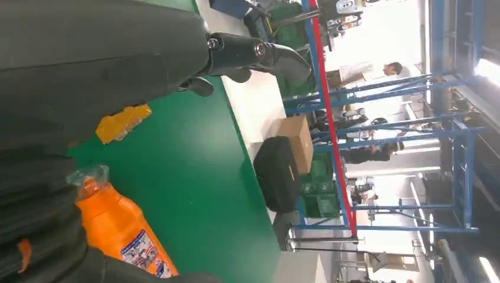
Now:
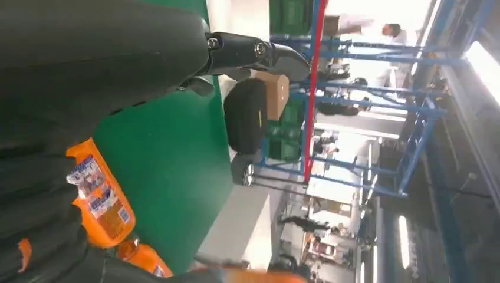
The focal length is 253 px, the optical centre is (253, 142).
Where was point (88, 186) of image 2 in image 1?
[143, 262]
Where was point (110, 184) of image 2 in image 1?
[162, 258]
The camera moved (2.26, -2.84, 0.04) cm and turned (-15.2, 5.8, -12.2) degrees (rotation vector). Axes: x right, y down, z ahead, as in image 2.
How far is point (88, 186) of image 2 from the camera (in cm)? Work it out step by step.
In image 1: (143, 262)
Lens distortion: small
With the camera's turn undone = (143, 262) rotated by (15.2, -5.8, 12.2) degrees = (105, 165)
Disparity in y = 165 - 186 = -21 px
Pixels from centre = 165 - 142 = 23 px
Depth = (focal length * move down - pixels from centre * move ahead) / disparity = (253 * (-2.84) - 23 * 0.04) / (-21) = (-718.52 - 0.92) / (-21) = -719.44 / (-21) = 34.3 cm
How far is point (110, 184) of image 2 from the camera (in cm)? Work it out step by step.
In image 1: (162, 258)
Lens distortion: small
With the camera's turn undone = (162, 258) rotated by (15.2, -5.8, 12.2) degrees = (124, 165)
Disparity in y = 165 - 184 = -19 px
Pixels from centre = 165 - 142 = 23 px
Depth = (focal length * move down - pixels from centre * move ahead) / disparity = (253 * (-2.84) - 23 * 0.04) / (-19) = (-718.52 - 0.92) / (-19) = -719.44 / (-19) = 37.9 cm
